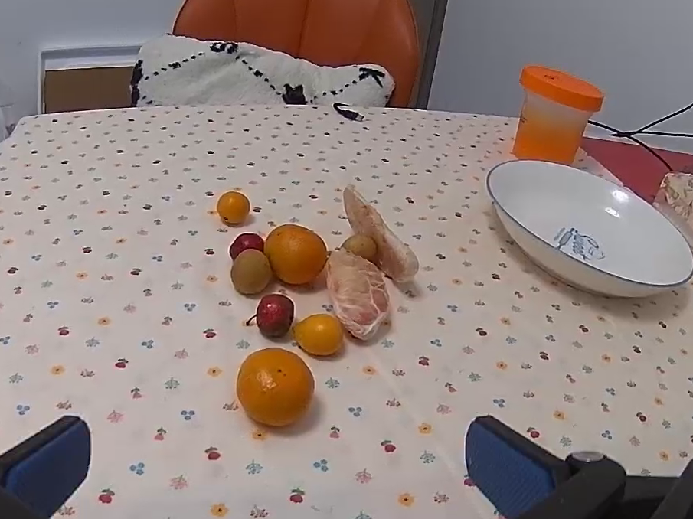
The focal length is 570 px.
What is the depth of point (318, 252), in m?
0.377
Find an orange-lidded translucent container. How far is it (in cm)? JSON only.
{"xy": [556, 108], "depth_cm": 56.9}
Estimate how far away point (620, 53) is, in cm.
110.2
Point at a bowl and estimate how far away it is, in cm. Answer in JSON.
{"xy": [586, 229], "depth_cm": 49.5}
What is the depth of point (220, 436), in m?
0.283
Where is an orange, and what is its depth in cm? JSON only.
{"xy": [276, 384], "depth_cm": 27.9}
